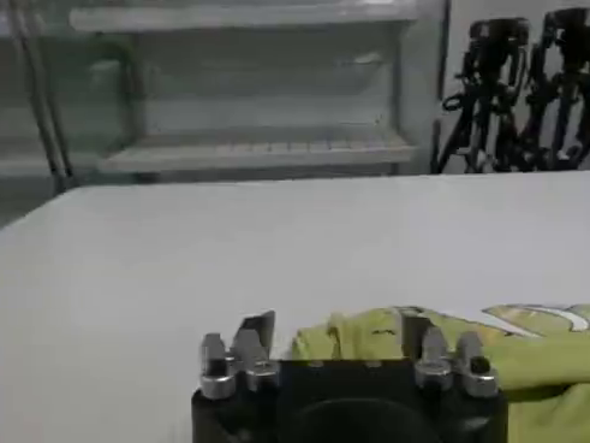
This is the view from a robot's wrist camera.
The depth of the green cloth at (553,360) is 243 millimetres.
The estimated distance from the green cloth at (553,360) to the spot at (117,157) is 1191 millimetres.
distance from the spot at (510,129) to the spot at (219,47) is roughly 959 millimetres
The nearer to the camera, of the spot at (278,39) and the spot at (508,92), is the spot at (508,92).
